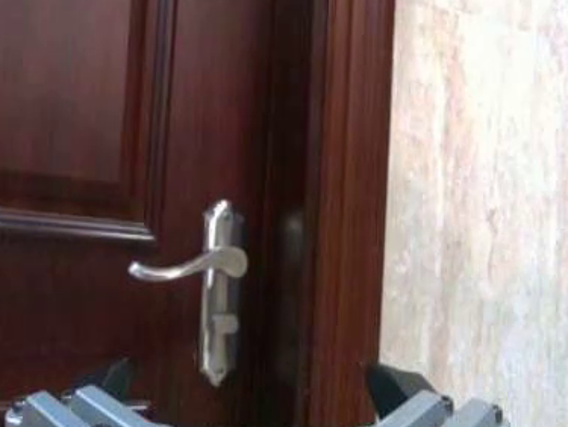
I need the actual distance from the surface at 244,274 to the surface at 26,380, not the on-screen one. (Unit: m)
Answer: Approximately 0.229 meters
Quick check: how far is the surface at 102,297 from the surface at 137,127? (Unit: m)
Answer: Approximately 0.134 meters
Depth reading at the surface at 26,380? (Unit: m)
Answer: Approximately 0.445 meters
